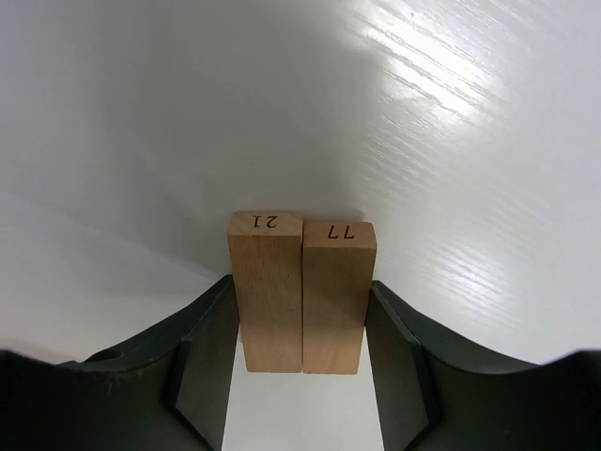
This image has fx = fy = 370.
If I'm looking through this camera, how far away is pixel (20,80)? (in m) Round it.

roughly 0.10 metres

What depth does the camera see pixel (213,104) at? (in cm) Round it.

roughly 11 centimetres

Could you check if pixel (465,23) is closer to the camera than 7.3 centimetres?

no

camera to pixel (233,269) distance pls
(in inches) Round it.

roughly 5 inches

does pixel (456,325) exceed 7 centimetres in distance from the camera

yes

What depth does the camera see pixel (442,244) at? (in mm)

roughly 142 millimetres

